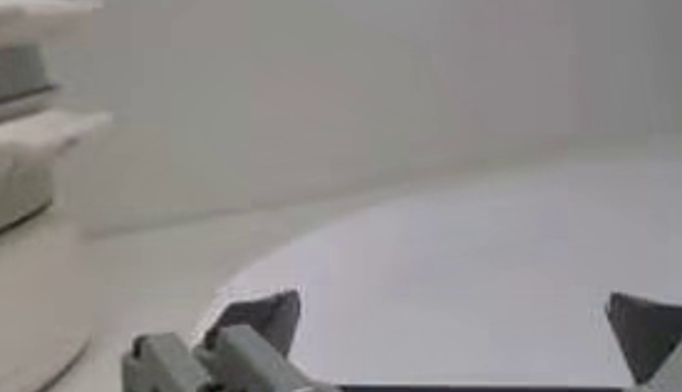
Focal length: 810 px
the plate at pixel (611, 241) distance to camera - 46.5cm
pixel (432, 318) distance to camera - 42.1cm
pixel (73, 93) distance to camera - 74.2cm
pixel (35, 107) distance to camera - 43.4cm
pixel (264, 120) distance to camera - 74.6cm
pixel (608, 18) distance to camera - 71.9cm
